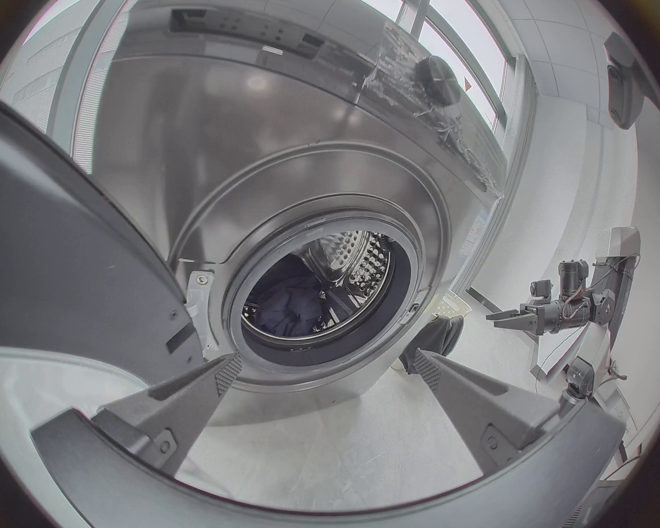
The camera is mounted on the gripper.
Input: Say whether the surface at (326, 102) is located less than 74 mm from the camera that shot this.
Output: No
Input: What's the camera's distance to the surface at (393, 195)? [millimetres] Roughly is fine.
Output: Roughly 206 mm
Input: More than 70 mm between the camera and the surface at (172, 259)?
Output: Yes
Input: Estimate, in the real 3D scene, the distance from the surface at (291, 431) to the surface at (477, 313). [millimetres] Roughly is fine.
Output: Roughly 2066 mm
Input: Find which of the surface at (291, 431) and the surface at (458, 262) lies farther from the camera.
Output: The surface at (291, 431)
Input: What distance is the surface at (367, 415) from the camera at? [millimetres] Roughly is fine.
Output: Roughly 546 mm
